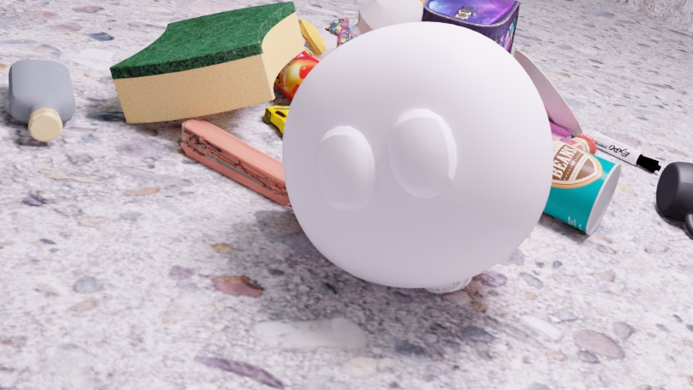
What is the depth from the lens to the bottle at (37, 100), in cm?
93.3
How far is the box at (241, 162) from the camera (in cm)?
91.8
